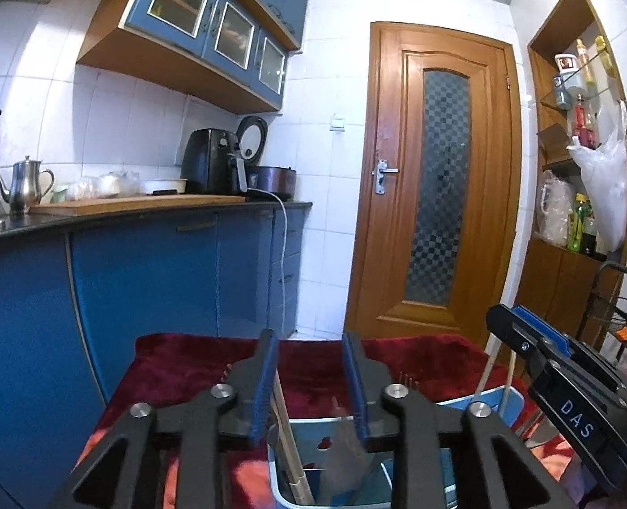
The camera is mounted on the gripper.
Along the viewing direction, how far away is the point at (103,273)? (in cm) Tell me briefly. The point at (103,273) sits 42.6 cm from the camera.
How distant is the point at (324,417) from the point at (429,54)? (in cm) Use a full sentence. Going straight from the point at (429,54) to the point at (324,417) covers 167.0 cm.
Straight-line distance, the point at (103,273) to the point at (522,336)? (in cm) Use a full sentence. Measured point to point, the point at (103,273) and the point at (522,336) are 61.1 cm apart.
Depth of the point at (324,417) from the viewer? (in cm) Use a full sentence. The camera is separated from the point at (324,417) by 27.0 cm.
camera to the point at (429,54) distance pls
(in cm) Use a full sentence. The z-distance from the camera to the point at (429,54) is 112.8 cm.
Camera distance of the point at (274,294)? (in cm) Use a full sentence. The estimated depth of the point at (274,294) from the camera is 126.5 cm.
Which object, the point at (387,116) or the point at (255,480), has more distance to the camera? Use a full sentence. Of the point at (387,116) and the point at (255,480), the one farther from the camera is the point at (387,116).
